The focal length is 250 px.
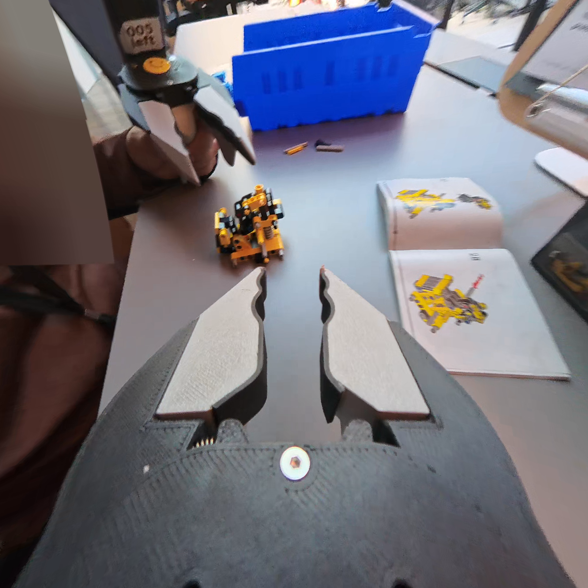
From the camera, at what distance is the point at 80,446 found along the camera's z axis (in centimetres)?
24.8

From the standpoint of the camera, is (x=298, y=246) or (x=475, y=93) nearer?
(x=298, y=246)

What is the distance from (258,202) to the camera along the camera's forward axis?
0.225 meters

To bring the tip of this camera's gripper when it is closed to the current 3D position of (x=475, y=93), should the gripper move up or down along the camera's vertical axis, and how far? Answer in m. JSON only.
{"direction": "up", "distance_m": 0.333}

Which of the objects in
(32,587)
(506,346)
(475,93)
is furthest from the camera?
(475,93)

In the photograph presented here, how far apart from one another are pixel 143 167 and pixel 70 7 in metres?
1.189

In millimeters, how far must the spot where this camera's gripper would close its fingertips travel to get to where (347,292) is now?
50

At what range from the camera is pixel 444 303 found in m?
0.202

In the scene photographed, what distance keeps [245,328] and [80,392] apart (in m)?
0.254

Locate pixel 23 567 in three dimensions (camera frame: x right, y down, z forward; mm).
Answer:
(-291, 295, 266)

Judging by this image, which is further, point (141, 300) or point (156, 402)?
point (141, 300)

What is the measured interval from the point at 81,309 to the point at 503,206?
45.8cm

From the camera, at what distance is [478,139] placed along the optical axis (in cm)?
34.3

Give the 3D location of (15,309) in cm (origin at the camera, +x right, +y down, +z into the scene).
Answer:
(-24.1, 1.4, 21.4)

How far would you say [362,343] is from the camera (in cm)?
8.4

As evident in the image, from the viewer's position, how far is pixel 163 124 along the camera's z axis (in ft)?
0.756

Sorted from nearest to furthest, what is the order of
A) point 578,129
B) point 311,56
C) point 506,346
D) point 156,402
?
point 156,402
point 506,346
point 578,129
point 311,56

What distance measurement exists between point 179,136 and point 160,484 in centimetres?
27.3

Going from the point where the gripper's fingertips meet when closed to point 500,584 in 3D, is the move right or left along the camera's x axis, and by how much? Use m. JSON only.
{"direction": "right", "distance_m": 0.031}

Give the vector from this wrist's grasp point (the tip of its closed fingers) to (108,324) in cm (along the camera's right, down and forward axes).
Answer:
(-20.6, 4.8, 12.2)

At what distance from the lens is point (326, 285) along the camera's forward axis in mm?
119

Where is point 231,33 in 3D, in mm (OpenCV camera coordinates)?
(-256, -1061, 1003)

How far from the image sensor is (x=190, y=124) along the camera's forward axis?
28.2 centimetres

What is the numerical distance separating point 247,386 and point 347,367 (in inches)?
1.19

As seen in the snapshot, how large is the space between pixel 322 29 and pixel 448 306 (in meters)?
0.581

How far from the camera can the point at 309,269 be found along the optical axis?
243mm

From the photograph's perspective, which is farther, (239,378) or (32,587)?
(239,378)
